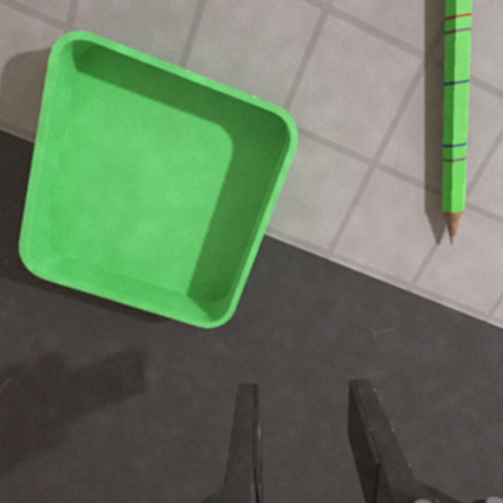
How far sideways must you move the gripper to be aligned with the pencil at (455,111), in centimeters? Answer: Roughly 6.2 cm to the right.
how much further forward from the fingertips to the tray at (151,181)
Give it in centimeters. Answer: That'd be 7.5 cm.
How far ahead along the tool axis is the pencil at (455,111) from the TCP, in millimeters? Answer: 71 mm forward.
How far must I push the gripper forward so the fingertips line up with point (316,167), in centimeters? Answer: 7.9 cm ahead.
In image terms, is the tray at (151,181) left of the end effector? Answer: Yes.
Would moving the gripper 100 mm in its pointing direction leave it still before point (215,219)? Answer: No.
